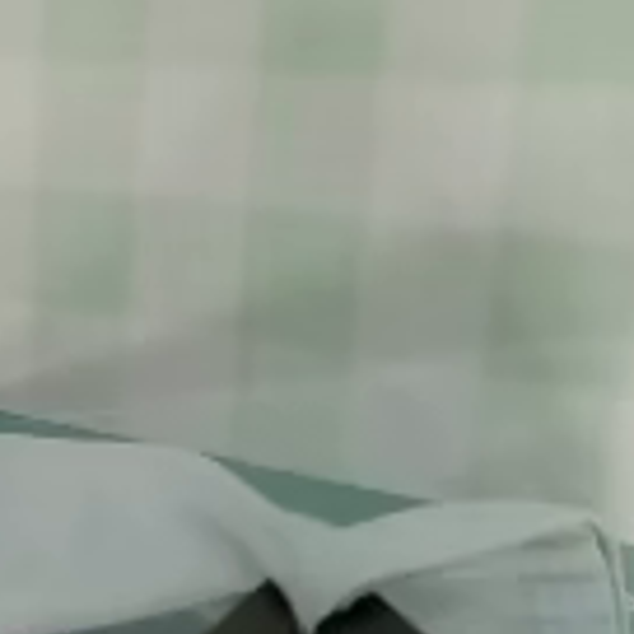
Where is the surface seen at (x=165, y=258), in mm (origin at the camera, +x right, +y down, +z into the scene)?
(-48, -18, 339)

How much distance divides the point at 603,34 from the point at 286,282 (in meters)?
0.112

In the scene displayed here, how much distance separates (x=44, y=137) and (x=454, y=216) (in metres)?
0.140

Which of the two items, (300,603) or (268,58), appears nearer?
(300,603)

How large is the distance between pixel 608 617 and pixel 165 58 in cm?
20.9

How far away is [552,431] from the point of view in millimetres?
298

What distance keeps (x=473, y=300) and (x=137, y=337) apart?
11.2 centimetres

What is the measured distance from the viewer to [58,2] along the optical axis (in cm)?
34.4

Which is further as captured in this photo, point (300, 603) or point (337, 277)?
point (337, 277)

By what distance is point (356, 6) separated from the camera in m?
0.307

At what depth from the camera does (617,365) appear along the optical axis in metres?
0.290

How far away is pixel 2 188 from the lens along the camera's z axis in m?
0.361

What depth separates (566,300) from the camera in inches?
11.55

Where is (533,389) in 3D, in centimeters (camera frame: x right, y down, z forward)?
(6.0, 2.0, 29.9)

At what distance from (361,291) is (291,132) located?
0.051m

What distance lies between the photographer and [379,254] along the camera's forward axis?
1.024 ft

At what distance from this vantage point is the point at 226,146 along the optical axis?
32.7cm

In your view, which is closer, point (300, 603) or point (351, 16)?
point (300, 603)

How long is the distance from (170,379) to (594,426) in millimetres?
133

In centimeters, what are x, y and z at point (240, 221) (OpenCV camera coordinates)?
(-2.3, -2.9, 32.8)

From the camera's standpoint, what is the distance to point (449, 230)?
0.304 metres
